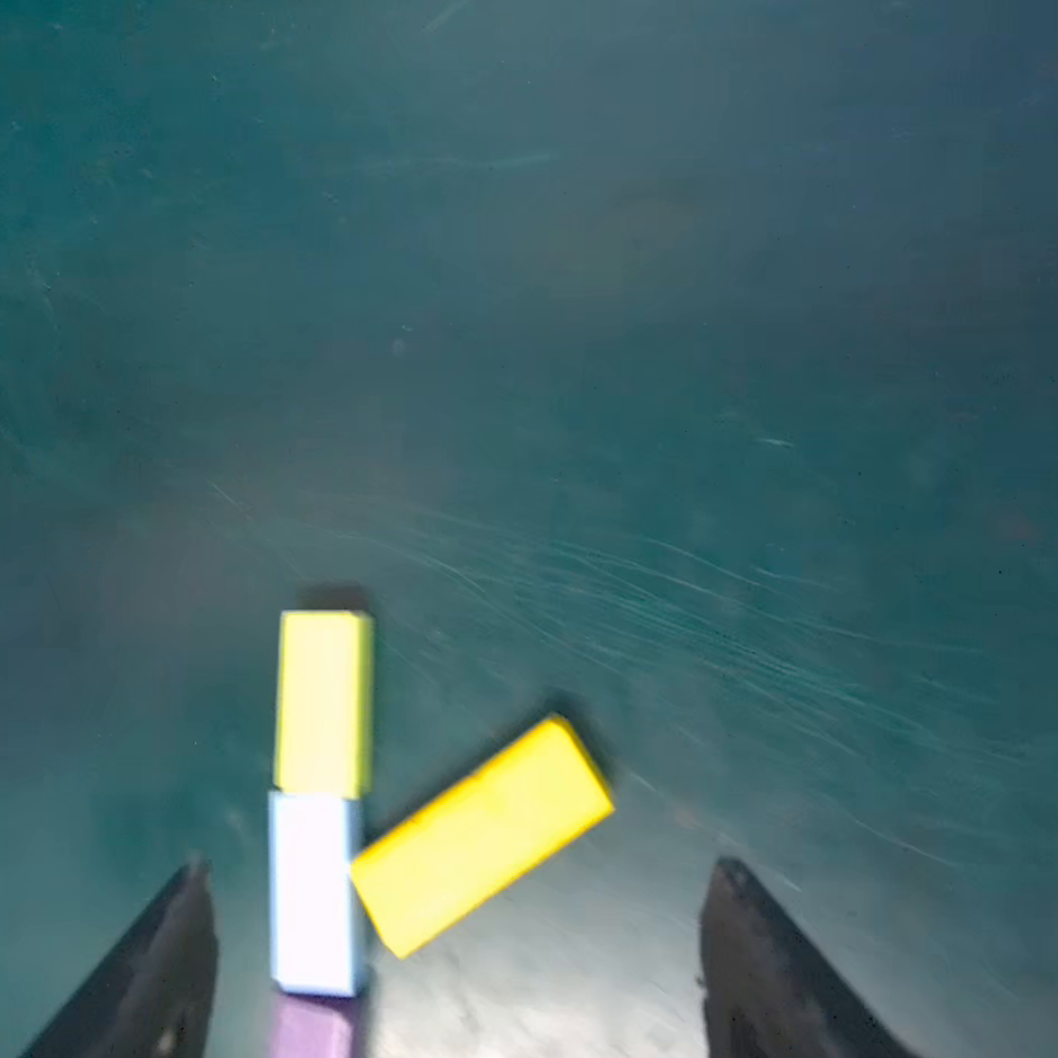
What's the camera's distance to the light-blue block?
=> roughly 27.0 cm
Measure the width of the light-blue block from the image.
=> roughly 3.1 cm
